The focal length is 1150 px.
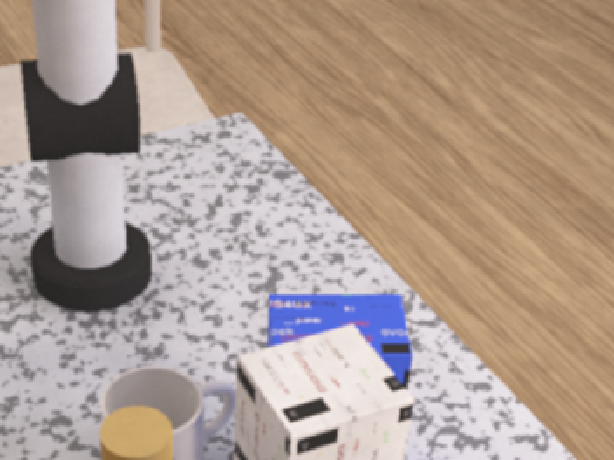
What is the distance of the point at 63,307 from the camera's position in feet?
3.300

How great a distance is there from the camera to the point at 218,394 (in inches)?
36.77

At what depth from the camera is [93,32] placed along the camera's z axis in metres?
0.872

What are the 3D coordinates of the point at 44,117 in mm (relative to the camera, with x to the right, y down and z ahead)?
(-208, -90, 904)

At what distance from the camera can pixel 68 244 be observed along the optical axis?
99.5 cm

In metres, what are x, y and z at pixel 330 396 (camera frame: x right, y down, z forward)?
(0.013, 0.091, 0.626)

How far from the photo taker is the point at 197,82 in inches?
114.30

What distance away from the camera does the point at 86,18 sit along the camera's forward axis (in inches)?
33.93

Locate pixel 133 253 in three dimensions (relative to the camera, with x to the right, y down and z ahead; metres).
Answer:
(-0.156, 0.021, 1.028)

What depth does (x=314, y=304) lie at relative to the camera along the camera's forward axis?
0.782 m

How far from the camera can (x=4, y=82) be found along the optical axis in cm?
190.2

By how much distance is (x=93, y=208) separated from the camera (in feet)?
3.187
